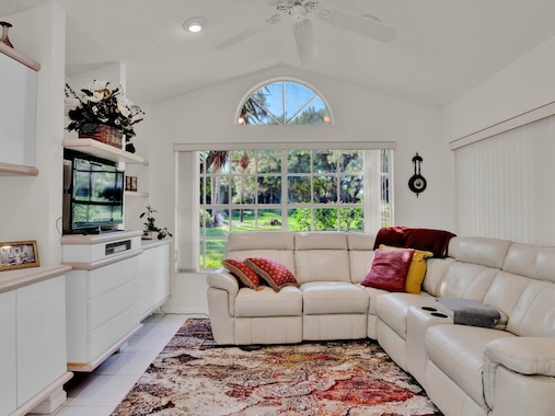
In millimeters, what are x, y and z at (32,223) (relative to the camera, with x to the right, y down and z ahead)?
(-1554, 100, 2447)

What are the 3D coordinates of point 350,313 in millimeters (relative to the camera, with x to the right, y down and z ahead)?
(672, 964, 3500)

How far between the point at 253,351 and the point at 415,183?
8.94 feet

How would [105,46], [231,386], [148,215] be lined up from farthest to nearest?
[148,215], [105,46], [231,386]

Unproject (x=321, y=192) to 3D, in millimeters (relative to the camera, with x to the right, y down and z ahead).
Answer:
(545, -198, 4725)

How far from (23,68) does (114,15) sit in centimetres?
77

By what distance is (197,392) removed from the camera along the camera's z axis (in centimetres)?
257

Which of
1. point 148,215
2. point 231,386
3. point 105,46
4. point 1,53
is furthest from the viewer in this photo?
point 148,215

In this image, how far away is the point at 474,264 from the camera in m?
3.14

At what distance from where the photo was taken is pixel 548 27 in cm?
260

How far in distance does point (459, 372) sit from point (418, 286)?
5.12 ft

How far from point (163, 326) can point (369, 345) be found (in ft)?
6.91

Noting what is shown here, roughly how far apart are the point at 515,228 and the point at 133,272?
10.7ft

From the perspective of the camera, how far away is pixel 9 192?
246 centimetres

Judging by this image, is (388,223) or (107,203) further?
(388,223)

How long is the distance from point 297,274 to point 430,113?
255cm

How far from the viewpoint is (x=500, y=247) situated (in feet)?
9.50

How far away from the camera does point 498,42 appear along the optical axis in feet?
9.59

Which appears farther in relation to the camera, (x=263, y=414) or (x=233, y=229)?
(x=233, y=229)

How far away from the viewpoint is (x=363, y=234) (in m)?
4.28

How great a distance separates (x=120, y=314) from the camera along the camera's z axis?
117 inches

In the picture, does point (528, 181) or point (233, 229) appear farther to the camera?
point (233, 229)

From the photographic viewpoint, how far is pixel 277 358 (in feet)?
10.4
